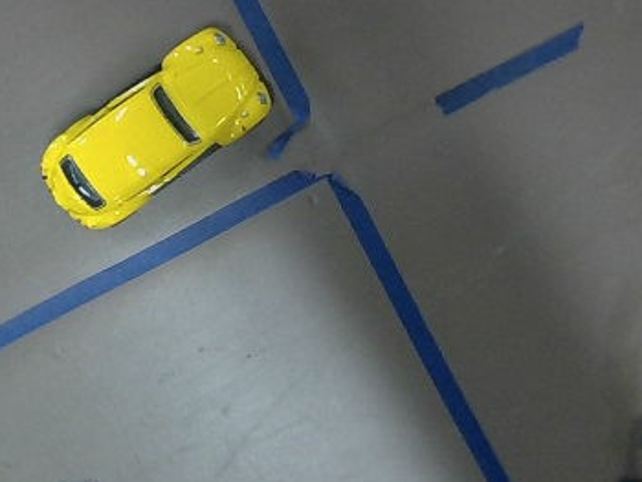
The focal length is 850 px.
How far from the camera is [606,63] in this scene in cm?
38.8

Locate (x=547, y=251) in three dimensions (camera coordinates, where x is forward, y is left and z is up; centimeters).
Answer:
(40.7, -10.7, -0.5)

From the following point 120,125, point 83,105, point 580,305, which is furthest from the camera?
point 580,305

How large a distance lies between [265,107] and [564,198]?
0.484 feet

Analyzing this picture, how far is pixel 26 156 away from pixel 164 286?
0.290 ft

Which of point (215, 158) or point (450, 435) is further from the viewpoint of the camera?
point (450, 435)

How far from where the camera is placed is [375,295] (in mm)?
409

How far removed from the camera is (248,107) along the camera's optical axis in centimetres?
36.7

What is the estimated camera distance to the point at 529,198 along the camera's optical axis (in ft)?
1.316

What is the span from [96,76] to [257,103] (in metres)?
0.077

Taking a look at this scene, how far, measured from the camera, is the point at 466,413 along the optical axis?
1.392ft

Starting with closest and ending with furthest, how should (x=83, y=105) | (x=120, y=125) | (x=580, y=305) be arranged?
(x=120, y=125)
(x=83, y=105)
(x=580, y=305)

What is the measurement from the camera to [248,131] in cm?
37.0

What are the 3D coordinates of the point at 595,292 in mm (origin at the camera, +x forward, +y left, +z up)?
(413, -131, -24)

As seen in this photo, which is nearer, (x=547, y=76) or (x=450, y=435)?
(x=547, y=76)

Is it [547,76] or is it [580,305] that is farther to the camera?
[580,305]

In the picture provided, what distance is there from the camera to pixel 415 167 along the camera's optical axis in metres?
0.396

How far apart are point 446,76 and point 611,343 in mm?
154

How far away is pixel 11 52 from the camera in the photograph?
37.7cm

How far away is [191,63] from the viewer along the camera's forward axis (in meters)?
0.357

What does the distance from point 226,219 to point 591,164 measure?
0.173 m

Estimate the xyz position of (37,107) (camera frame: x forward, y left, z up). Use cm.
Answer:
(38.3, 13.0, 6.1)

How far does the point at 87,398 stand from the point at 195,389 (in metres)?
0.053
